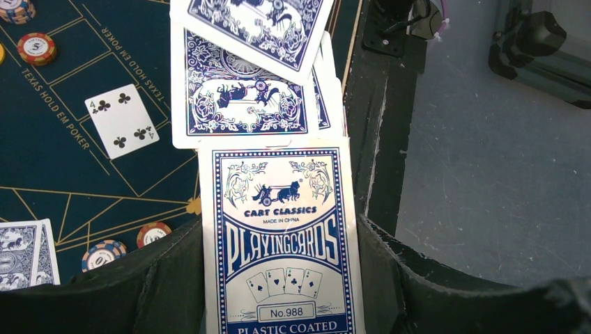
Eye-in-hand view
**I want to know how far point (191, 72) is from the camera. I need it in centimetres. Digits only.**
12.9

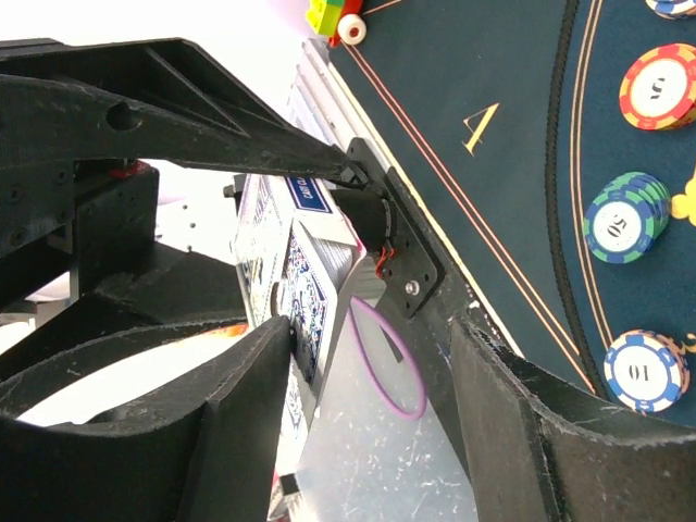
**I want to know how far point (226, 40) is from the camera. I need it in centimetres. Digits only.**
59.5

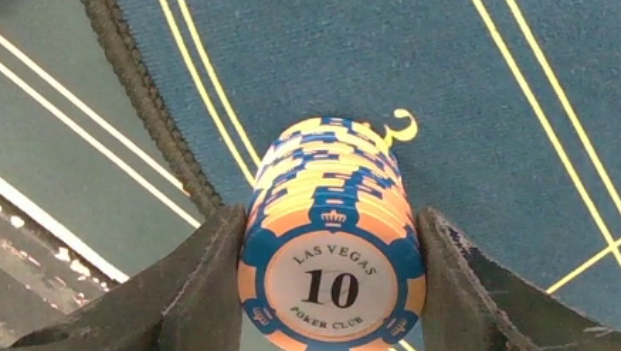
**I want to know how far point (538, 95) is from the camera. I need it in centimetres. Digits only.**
16.1

